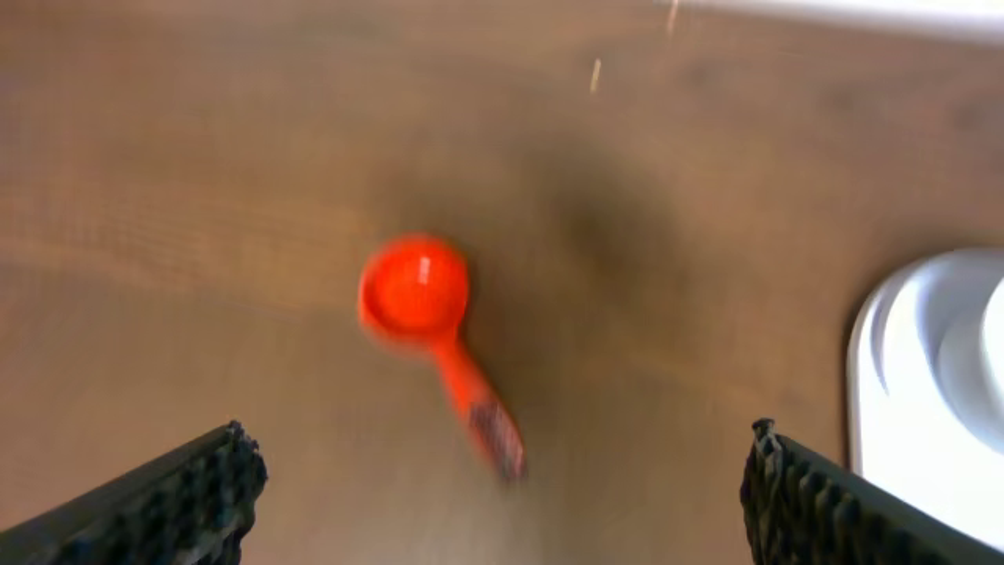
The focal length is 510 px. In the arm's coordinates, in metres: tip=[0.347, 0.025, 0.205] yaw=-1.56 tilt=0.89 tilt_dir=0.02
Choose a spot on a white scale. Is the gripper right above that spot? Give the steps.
White scale: pixel (926, 355)
Spot straight below the gripper: (504, 498)
Error right in the picture ≈ 0.231 m
Error up in the picture ≈ 0.073 m
Picture right, in the arm's axes = (cos(yaw), sin(yaw)) = (cos(-1.56), sin(-1.56)) = (0.011, -1.000)
Picture up, in the arm's axes = (-sin(yaw), cos(yaw)) = (1.000, 0.011)
Move = error right × picture right + error up × picture up = 0.231 × (0.011, -1.000) + 0.073 × (1.000, 0.011) = (0.076, -0.230) m
New position = tip + move = (0.347, 0.025) + (0.076, -0.230) = (0.423, -0.205) m
Length of the move = √(0.076² + (-0.230)²) = 0.242 m
Lined up (within 0.02 m)? 0.242 ≥ 0.02, so no
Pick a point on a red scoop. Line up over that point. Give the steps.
Red scoop: pixel (413, 289)
Spot straight below the gripper: (504, 498)
Error right in the picture ≈ -0.059 m
Error up in the picture ≈ 0.121 m
Picture right, in the arm's axes = (cos(yaw), sin(yaw)) = (cos(-1.56), sin(-1.56)) = (0.011, -1.000)
Picture up, in the arm's axes = (-sin(yaw), cos(yaw)) = (1.000, 0.011)
Move = error right × picture right + error up × picture up = -0.059 × (0.011, -1.000) + 0.121 × (1.000, 0.011) = (0.120, 0.060) m
New position = tip + move = (0.347, 0.025) + (0.120, 0.060) = (0.467, 0.085) m
Length of the move = √(0.120² + 0.060²) = 0.134 m
Lined up before moving (within 0.02 m)? 0.134 ≥ 0.02, so no
